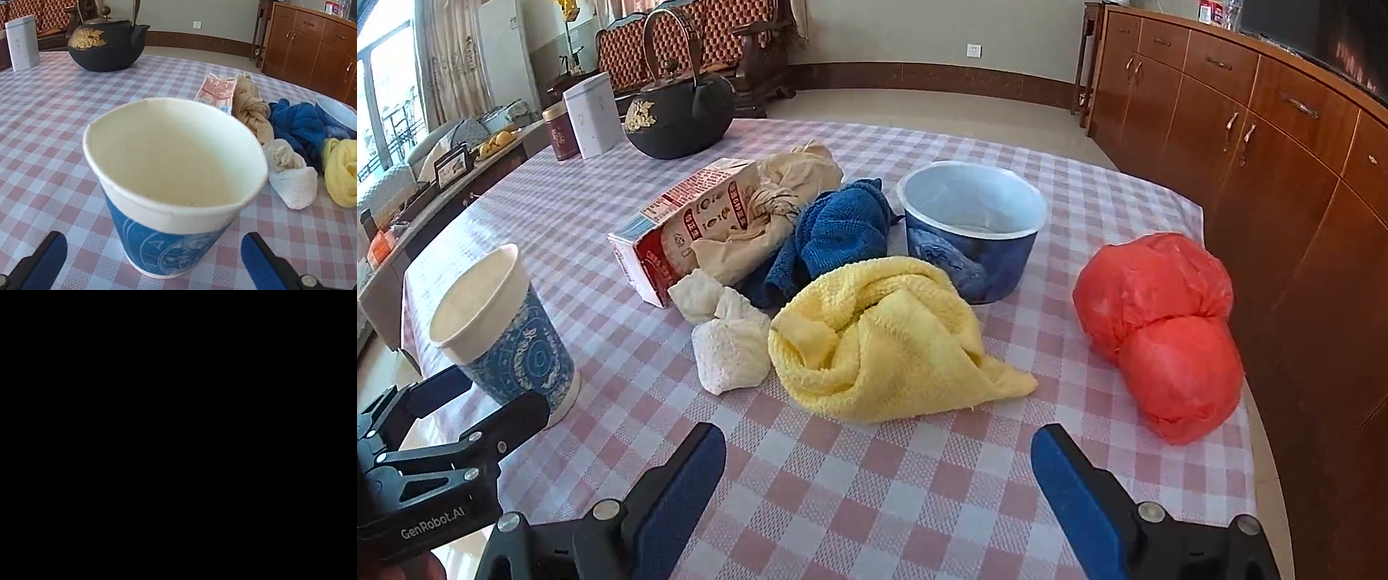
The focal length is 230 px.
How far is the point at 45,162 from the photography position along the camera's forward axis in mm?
184

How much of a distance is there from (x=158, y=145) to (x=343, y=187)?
0.165 m

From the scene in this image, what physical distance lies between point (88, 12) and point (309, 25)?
207.3 cm

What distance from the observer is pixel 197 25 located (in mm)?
2286

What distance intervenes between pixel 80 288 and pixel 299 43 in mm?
1885

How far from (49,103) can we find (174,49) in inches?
93.53

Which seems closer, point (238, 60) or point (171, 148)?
point (171, 148)

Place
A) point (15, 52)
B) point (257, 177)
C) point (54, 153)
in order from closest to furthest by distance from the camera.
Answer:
point (257, 177) → point (54, 153) → point (15, 52)

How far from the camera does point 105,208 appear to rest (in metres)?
0.154

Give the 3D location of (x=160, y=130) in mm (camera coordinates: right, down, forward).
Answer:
(-9, -8, 118)

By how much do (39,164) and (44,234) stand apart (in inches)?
3.18

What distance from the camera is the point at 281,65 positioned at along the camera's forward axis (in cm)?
172.6

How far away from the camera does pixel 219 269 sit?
0.410 feet

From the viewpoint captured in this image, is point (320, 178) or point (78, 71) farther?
point (78, 71)

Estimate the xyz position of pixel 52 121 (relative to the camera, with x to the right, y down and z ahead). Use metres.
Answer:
(-0.150, -0.032, 0.240)

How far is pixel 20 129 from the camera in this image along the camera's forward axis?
0.223m

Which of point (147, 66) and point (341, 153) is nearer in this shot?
point (341, 153)

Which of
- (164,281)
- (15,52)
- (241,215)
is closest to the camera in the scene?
(164,281)

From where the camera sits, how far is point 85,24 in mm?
336

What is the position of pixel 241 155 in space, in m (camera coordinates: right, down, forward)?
(0.028, 0.004, 0.098)

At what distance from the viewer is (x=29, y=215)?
136mm

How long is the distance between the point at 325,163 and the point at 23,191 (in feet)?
0.948

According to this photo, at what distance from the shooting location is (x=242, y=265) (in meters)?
0.128
